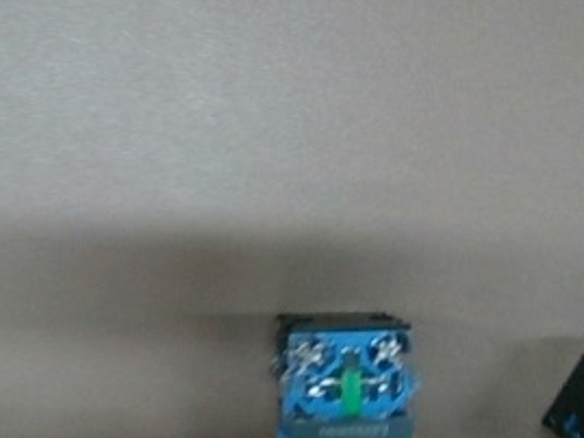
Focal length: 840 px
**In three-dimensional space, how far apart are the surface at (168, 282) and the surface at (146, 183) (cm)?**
2.9cm

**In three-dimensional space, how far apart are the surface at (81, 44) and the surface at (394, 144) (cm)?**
9.5cm

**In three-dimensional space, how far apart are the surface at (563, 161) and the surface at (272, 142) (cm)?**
8.9cm

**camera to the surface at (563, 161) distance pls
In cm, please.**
25.8cm

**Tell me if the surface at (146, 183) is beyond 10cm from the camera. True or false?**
true

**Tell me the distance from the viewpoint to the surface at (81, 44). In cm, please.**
23.3cm

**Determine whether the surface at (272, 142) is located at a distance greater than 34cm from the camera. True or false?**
false

